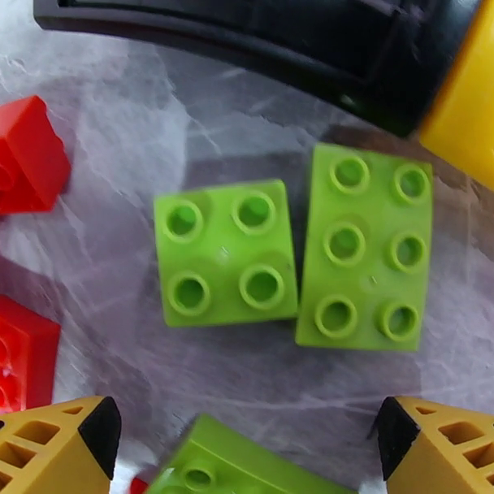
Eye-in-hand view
<question>Considering only up and down in the image, which one takes the gripper toward the light green lego at (x=371, y=201)?</question>
<answer>up</answer>
<question>For lining up with the light green lego at (x=371, y=201), which lateral direction is correct for the gripper?</question>
<answer>right</answer>
<question>With the light green lego at (x=371, y=201) as the reference, is the light green brick at (x=215, y=460) down or up on screen?</question>
<answer>down</answer>
